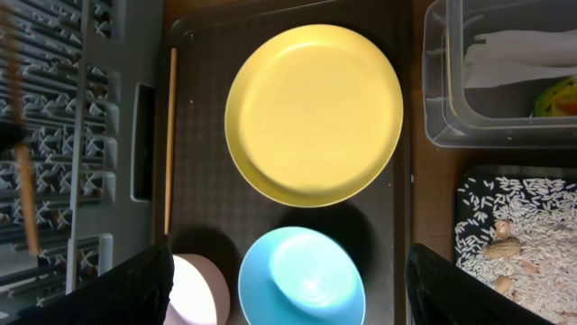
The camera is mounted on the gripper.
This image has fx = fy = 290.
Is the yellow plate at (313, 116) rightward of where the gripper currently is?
yep
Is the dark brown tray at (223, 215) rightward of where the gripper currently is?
nope
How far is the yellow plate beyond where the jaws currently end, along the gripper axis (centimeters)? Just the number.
22.8
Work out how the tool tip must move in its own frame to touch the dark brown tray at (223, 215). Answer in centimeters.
7.5 to the left, then 12.9 down, then 21.3 forward
